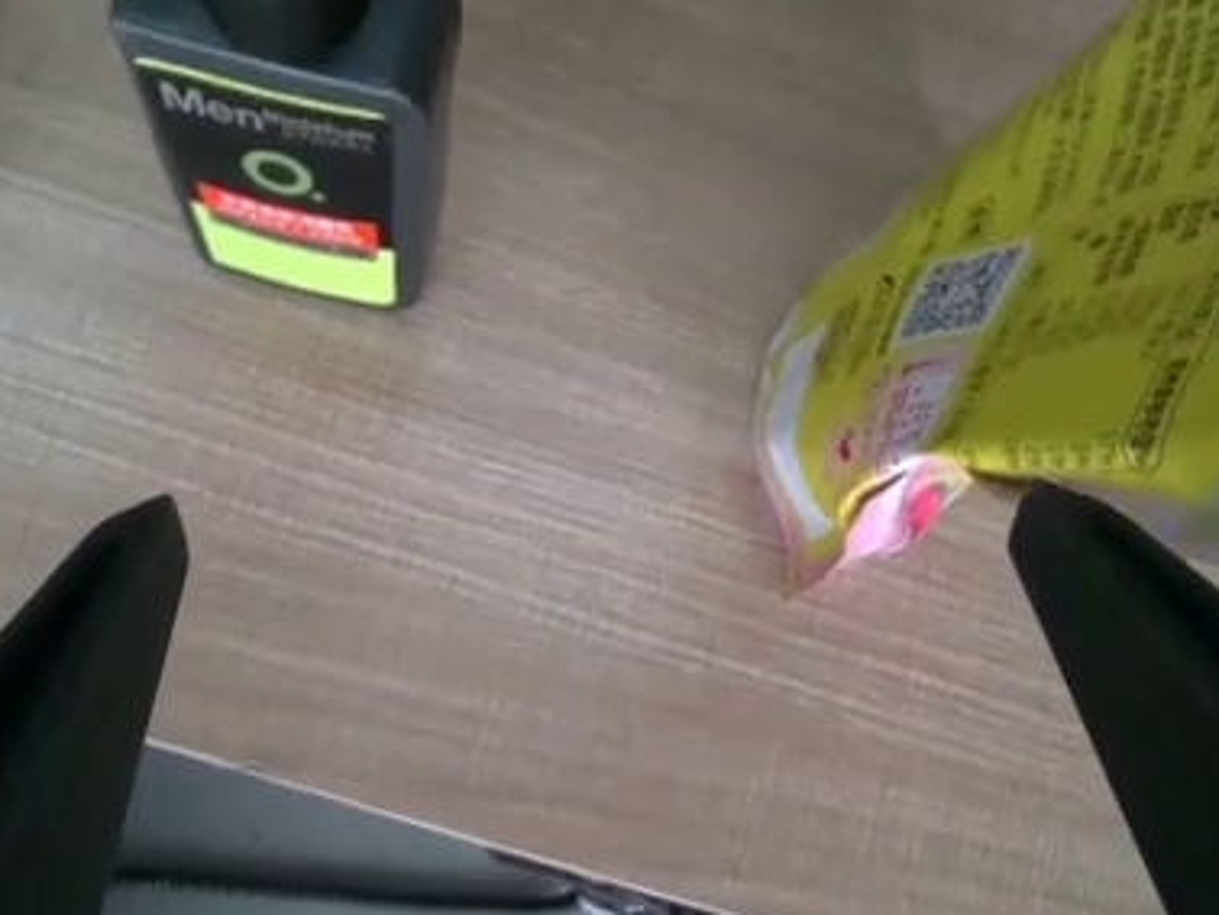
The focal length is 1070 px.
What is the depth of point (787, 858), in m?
0.287
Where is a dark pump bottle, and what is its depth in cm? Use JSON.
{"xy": [295, 85], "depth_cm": 20.5}
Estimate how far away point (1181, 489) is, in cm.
15.6
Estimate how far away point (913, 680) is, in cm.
30.1
